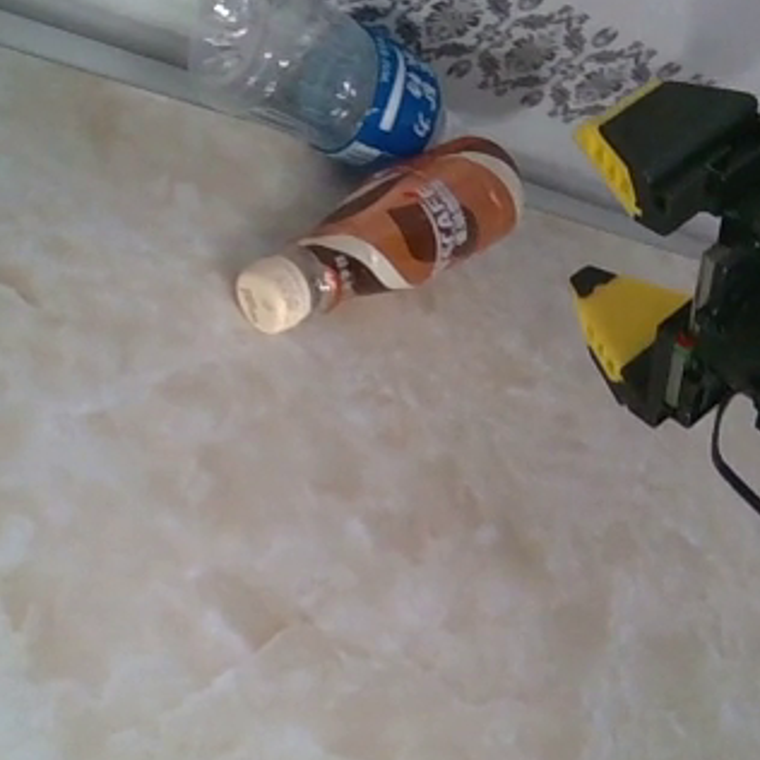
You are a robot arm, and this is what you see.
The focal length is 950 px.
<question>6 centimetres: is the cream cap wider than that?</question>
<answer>no</answer>
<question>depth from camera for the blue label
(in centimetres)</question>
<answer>46.2 centimetres</answer>
